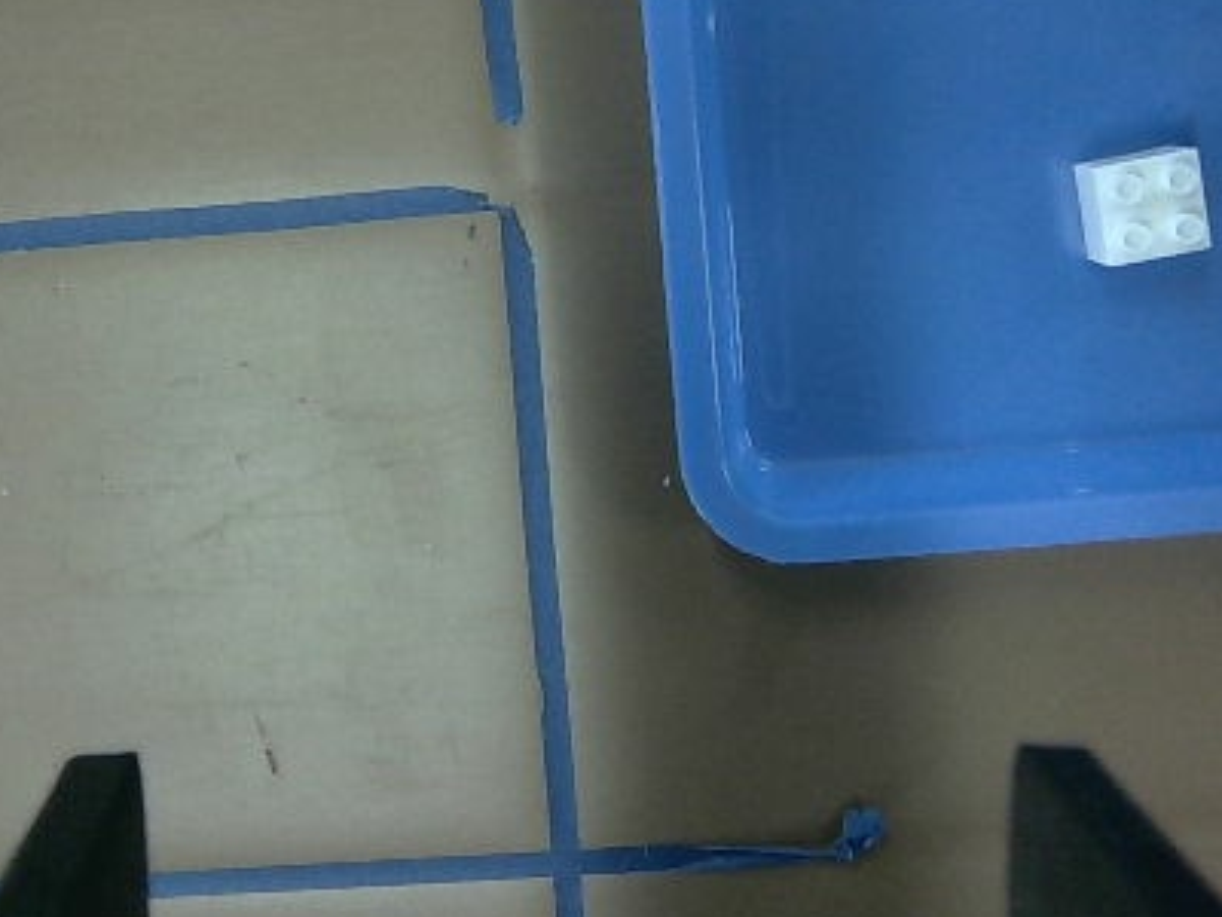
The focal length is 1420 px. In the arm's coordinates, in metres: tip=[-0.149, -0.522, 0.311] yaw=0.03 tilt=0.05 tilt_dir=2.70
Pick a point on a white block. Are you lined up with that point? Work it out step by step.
White block: pixel (1144, 203)
Where the gripper would land: (559, 337)
Error right in the picture ≈ 0.183 m
Error up in the picture ≈ 0.044 m
Picture right, in the arm's axes = (cos(yaw), sin(yaw)) = (cos(0.03), sin(0.03)) = (1.000, 0.030)
Picture up, in the arm's axes = (-sin(yaw), cos(yaw)) = (-0.030, 1.000)
Move = error right · picture right + error up · picture up = 0.183 · (1.000, 0.030) + 0.044 · (-0.030, 1.000) = (0.182, 0.049) m
Target = tip + move = (-0.149, -0.522) + (0.182, 0.049) = (0.033, -0.473) m
Length of the move = √(0.182² + 0.049²) = 0.188 m
Lined up (within 0.02 m)? 0.188 ≥ 0.02, so no
